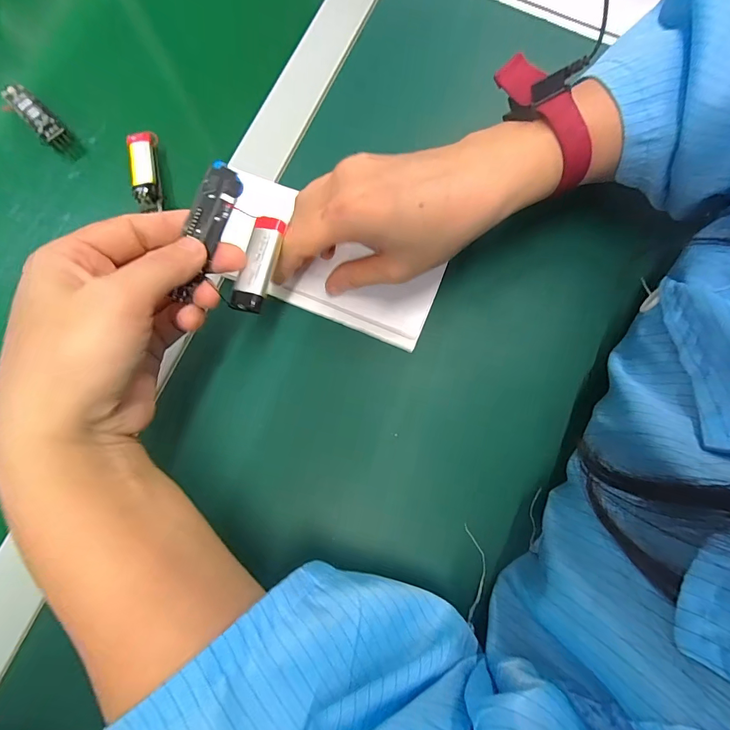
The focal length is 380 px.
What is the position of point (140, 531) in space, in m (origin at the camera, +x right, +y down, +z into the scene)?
(-0.085, 0.064, 0.146)

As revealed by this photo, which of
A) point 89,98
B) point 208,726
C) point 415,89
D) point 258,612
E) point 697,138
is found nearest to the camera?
point 208,726

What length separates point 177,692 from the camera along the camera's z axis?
0.438 feet

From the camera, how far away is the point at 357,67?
0.380m

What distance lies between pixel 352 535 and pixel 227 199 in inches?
7.92

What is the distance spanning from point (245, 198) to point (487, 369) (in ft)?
0.701

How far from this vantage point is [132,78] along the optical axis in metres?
0.696

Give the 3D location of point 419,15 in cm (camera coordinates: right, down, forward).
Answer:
(4.8, -30.5, 33.6)

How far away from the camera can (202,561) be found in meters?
0.164

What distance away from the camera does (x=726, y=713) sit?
0.340 ft

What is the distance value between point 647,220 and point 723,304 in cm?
12.7

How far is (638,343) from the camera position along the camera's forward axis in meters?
0.207

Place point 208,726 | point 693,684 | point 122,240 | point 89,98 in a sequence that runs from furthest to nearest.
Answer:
point 89,98, point 122,240, point 208,726, point 693,684

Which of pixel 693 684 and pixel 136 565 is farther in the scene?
pixel 136 565

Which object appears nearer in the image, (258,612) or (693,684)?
(693,684)

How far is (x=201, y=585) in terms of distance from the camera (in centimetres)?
15.5

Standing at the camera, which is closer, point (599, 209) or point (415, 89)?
point (599, 209)

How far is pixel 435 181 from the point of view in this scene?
191 millimetres

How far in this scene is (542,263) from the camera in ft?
0.883

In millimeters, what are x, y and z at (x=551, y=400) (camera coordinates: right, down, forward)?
(123, 24, 254)

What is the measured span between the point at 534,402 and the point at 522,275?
89mm

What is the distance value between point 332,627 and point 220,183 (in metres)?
0.212

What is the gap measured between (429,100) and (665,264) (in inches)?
11.24
